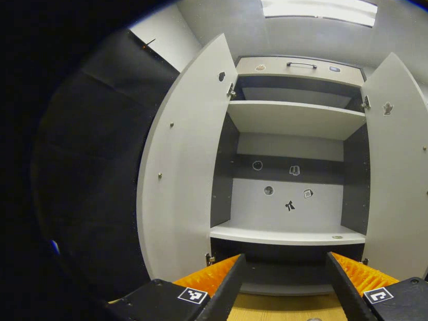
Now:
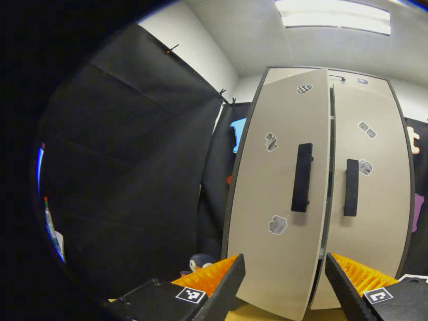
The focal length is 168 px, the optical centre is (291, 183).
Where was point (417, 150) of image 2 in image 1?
hidden
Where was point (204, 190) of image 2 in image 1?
hidden
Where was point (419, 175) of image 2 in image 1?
hidden
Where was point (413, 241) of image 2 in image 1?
hidden
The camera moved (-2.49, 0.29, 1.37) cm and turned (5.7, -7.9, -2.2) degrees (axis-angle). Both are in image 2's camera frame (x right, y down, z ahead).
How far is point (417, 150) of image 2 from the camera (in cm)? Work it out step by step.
In image 1: hidden, so can't triangulate
Depth by eye: about 92.7 cm
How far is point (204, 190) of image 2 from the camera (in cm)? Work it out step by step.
In image 1: hidden, so can't triangulate
Depth by eye: about 98.2 cm
